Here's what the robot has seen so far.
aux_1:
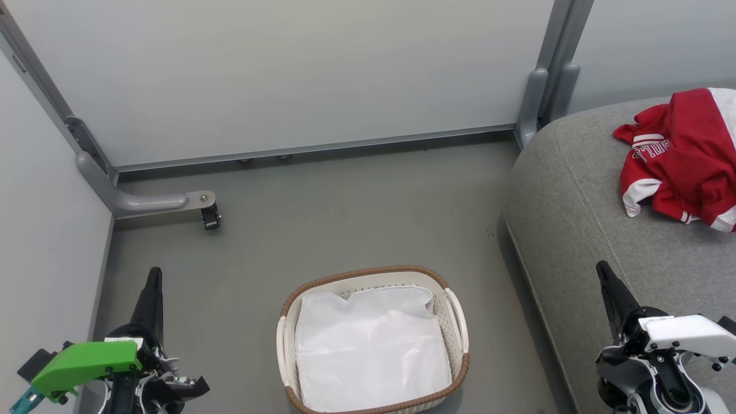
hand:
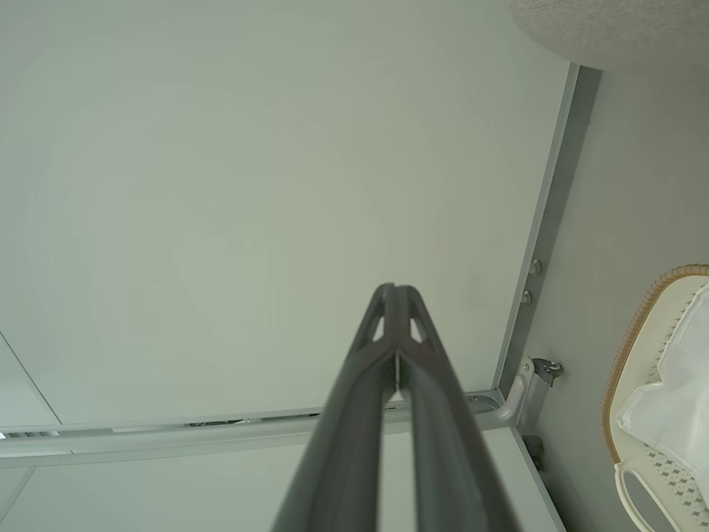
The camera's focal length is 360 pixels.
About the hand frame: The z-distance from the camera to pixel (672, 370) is 15.7 inches.
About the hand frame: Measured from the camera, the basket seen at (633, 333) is 15.6 inches away.
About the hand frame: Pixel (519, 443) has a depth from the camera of 33.2 inches.
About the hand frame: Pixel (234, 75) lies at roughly 24.5 inches from the camera.
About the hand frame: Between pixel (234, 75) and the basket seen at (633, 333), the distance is 27.4 inches.
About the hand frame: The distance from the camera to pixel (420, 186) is 28.2 inches.
